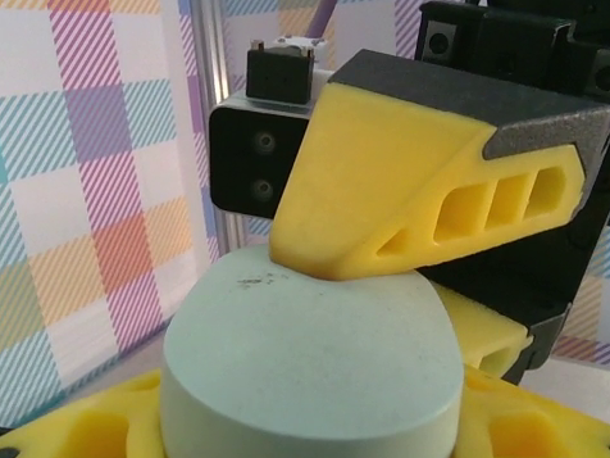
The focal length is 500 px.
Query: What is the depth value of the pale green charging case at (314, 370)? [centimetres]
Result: 6.0 centimetres.
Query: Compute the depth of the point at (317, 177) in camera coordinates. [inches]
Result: 3.4 inches.
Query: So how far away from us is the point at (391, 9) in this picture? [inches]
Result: 25.2 inches.
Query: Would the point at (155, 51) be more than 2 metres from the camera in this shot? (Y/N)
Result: N.
